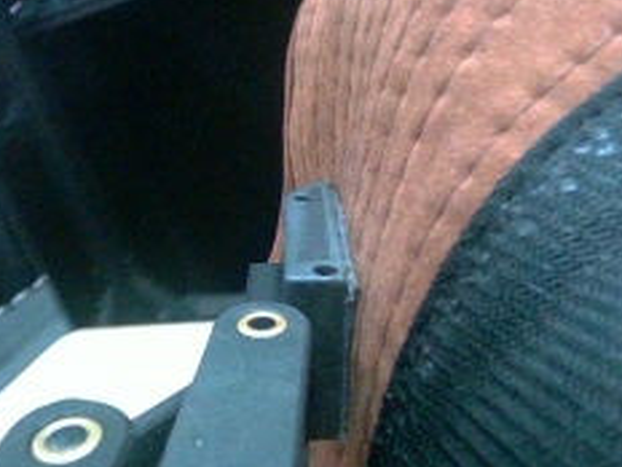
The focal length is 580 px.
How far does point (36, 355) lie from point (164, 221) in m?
0.790

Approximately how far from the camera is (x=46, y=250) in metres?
1.489

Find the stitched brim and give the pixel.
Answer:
(419, 68)

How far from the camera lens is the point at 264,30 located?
4.382 feet

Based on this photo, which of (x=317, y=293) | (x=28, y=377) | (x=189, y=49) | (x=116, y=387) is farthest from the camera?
(x=189, y=49)

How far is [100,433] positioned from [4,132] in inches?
62.39

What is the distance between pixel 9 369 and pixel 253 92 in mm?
1318

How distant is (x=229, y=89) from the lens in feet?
4.700

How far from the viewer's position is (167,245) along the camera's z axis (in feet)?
5.561

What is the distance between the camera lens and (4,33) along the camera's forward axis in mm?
1337

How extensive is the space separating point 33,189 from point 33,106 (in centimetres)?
22.4

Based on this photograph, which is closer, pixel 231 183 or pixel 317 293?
pixel 317 293

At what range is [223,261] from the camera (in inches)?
66.14

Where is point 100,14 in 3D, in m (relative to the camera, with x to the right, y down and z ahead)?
(-0.522, -0.542, 1.396)

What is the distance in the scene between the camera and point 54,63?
56.41 inches

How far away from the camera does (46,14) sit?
4.503 ft

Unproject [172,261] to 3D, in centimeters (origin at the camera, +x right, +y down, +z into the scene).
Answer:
(-41.1, 8.3, 171.0)

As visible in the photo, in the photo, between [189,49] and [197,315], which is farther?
[197,315]
